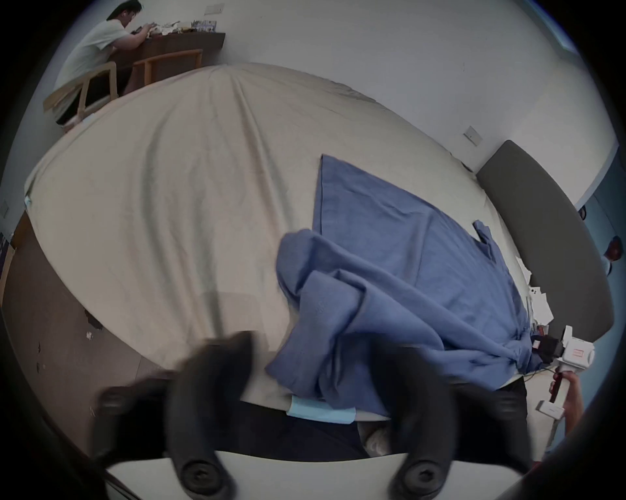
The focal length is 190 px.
Prompt: Which is further off, point (186, 222) or point (267, 398)?
A. point (186, 222) B. point (267, 398)
Response: A. point (186, 222)

Prompt: Is point (385, 118) in front of point (198, 172), as seen from the camera?
A. Yes B. No
Response: B. No

Prompt: Compute the depth of point (290, 129) in camera coordinates.
A. 293 mm B. 444 mm
Response: A. 293 mm

